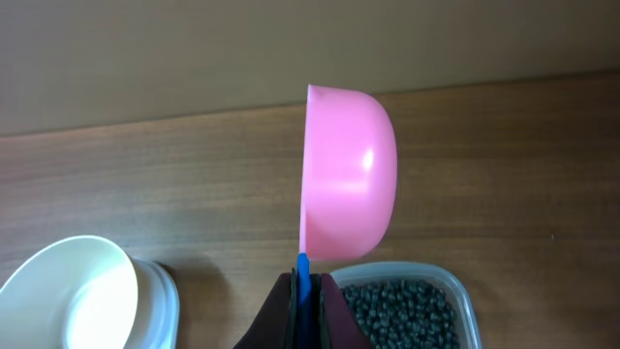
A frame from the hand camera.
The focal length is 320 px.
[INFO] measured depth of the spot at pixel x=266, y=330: 6.2 cm
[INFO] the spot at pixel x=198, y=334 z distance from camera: 39.1 cm
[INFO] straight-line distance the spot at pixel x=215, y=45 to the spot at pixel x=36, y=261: 33.9 cm
